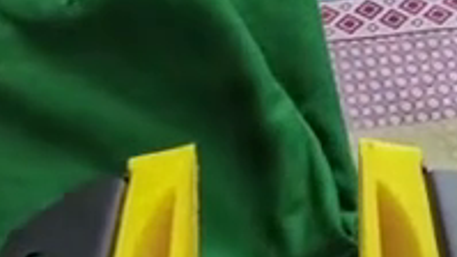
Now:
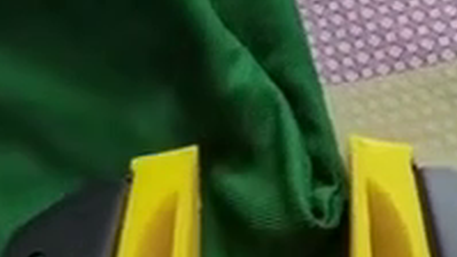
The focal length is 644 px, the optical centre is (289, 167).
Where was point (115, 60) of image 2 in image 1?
[174, 93]
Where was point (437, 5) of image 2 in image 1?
[443, 71]
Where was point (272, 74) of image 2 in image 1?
[306, 116]
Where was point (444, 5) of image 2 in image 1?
[449, 71]
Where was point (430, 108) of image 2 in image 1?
[431, 156]
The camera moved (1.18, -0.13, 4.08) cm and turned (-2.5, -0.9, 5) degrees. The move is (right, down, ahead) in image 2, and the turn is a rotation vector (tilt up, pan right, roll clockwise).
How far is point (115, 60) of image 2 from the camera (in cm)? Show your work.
In image 1: (174, 93)
Lens distortion: small
Corrected for the turn = (174, 93) rotated by (2.5, 0.9, -5) degrees = (177, 75)
Disparity in x = 177 - 115 = 62 px
Pixels from centre = 177 - 289 = -112 px
Depth = (focal length * move right - pixels from centre * move ahead) / disparity = (644 * 1.18 - (-112) * 4.08) / 62 = (759.92 - (-456.96)) / 62 = 1216.88 / 62 = 19.6 cm
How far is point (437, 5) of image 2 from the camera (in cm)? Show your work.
In image 1: (443, 71)
Lens distortion: too large to triangulate
Depth by eye: about 19.0 cm
